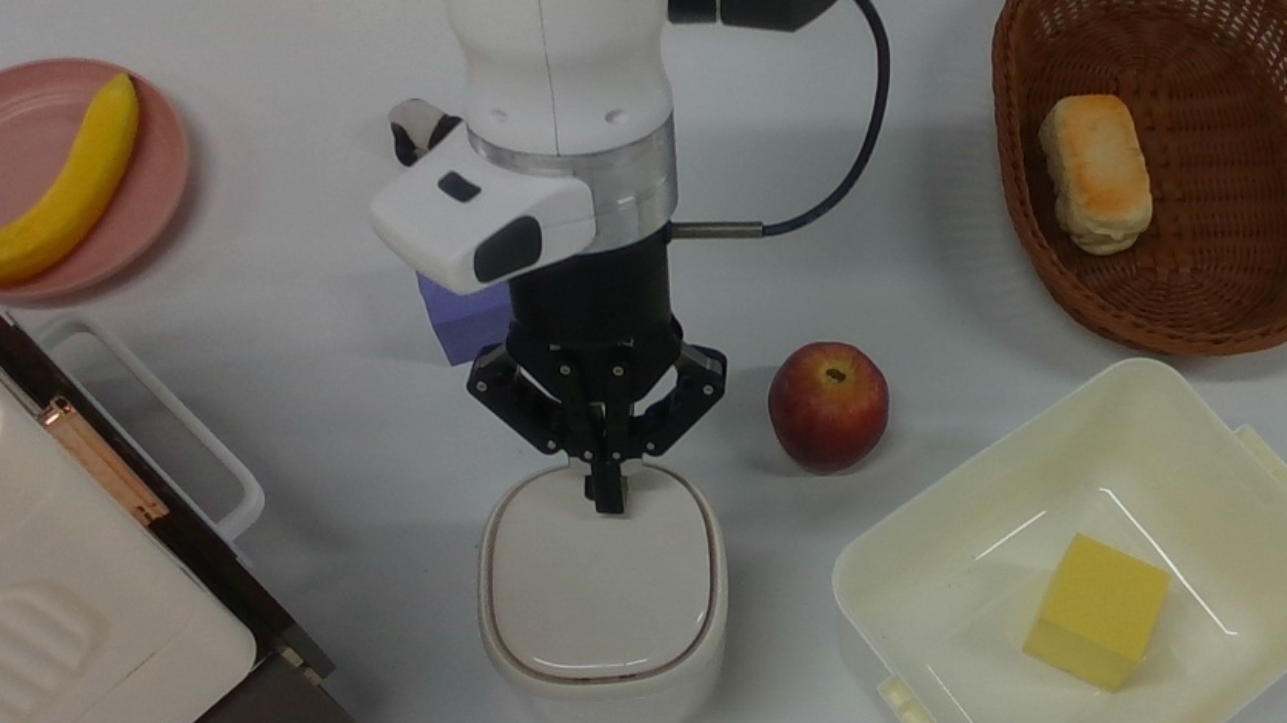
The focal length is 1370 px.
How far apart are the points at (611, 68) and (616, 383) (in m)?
0.170
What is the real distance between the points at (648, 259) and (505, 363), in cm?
10.6
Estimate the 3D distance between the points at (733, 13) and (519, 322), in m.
0.169
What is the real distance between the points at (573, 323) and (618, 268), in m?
0.034
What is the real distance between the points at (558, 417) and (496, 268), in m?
0.155
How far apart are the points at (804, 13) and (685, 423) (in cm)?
20.3
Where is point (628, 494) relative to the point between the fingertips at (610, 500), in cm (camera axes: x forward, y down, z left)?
-1.2, -0.4, -1.1
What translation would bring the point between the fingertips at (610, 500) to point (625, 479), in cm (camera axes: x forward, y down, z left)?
-2.0, -1.2, -1.0
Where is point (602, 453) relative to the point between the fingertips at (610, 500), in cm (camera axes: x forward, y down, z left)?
-2.6, -2.6, 0.1
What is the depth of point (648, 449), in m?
0.688
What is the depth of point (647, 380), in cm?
66.4
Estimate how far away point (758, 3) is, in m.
0.600
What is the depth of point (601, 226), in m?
0.573
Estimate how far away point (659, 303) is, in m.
0.630
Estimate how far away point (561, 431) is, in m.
0.692
